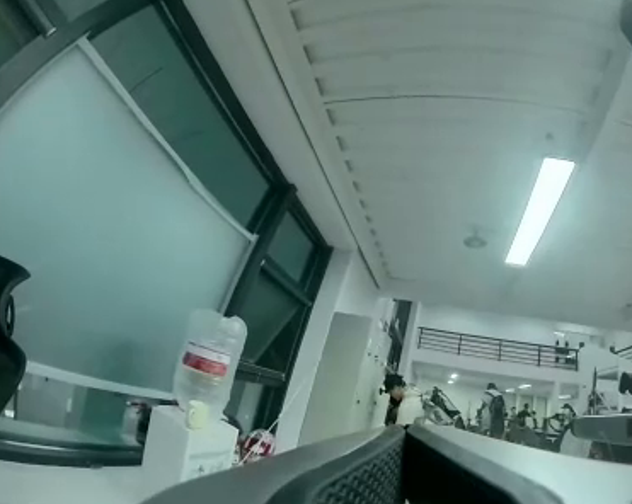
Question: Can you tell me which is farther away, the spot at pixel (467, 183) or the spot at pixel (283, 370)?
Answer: the spot at pixel (283, 370)

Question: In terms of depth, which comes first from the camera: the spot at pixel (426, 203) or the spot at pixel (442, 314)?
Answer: the spot at pixel (426, 203)

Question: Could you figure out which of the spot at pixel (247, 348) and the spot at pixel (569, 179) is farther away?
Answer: the spot at pixel (247, 348)

